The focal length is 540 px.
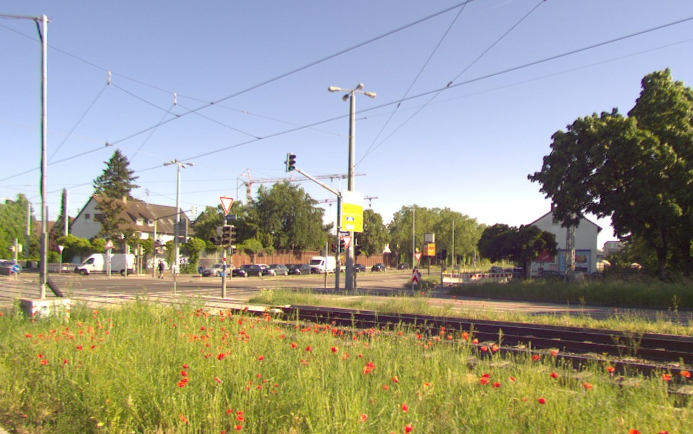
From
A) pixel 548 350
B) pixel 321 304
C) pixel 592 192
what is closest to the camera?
pixel 548 350

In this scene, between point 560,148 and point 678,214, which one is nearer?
point 678,214

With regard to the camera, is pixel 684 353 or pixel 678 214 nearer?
pixel 684 353

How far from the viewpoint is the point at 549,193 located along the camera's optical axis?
29.4 m

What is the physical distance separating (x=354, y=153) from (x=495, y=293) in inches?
507

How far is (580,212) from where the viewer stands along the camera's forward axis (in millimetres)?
30721

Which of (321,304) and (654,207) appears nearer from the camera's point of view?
(321,304)

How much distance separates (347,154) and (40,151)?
83.3 feet

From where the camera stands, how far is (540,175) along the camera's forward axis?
31029 mm

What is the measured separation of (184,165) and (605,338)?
5734 cm

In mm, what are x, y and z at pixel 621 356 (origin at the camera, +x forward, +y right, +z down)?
(8453, 4562, 2244)

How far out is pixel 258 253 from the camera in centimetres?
8135

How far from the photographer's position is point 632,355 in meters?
8.33

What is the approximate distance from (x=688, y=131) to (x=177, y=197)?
1993 inches

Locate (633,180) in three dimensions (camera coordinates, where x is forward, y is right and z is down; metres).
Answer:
(26.66, 14.78, -1.82)

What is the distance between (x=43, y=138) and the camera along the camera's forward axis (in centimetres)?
1145

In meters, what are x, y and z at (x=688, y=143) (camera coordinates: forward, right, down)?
(29.58, 19.61, -4.11)

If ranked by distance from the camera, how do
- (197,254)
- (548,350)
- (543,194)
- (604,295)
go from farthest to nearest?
(197,254) > (543,194) > (604,295) > (548,350)

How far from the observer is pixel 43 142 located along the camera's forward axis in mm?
11399

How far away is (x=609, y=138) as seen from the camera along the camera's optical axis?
2701 cm

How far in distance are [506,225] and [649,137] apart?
675 inches

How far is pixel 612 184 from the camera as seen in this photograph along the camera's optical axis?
32620 mm

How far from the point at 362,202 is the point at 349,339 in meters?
24.3
